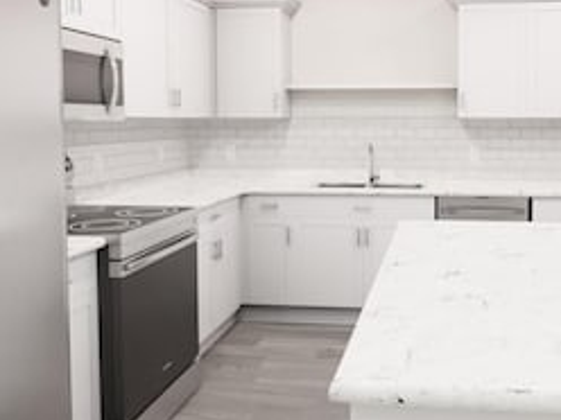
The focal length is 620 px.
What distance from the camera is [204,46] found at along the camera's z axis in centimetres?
434

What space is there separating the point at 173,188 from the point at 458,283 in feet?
9.08

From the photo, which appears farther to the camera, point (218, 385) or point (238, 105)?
point (238, 105)

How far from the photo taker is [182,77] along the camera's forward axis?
4.00m

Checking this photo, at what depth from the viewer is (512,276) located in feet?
4.94

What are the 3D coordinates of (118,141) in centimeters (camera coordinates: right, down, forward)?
(-96, -44, 397)

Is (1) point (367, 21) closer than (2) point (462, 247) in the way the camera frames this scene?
No

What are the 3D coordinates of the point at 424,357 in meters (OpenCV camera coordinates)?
(0.24, 0.24, 1.03)

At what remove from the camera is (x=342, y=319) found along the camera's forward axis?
4.20 metres

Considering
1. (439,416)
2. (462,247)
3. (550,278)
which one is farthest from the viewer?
(462,247)

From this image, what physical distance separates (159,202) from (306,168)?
1553mm

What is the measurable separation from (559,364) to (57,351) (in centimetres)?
139

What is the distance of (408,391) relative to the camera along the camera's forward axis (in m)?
0.93

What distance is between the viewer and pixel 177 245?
2.99m

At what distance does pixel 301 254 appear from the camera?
4133 mm

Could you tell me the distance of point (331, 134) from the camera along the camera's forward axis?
468 centimetres

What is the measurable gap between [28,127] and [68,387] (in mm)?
769

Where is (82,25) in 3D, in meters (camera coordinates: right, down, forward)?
(-0.88, -0.85, 2.93)

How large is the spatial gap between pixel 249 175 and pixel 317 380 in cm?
189

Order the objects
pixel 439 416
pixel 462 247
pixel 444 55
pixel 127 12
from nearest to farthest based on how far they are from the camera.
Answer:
pixel 439 416, pixel 462 247, pixel 127 12, pixel 444 55

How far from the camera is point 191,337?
3.17 m

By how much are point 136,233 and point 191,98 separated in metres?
1.78
